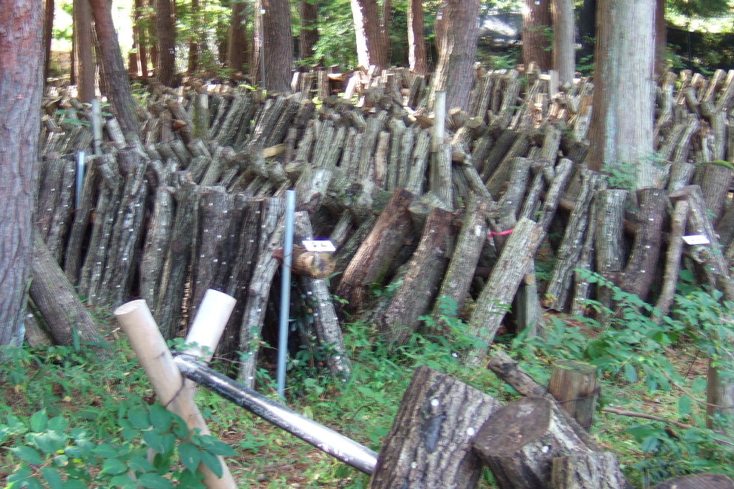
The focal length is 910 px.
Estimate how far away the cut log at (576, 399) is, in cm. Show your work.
Edges: (583, 363), (584, 428)
Real size ≈ 23.5 cm
Apparent size = √((584 − 583)² + (428 − 363)²) = 65 px
Depth = focal length × real size / apparent size = 910 × 23.5 / 65 = 329.0 cm
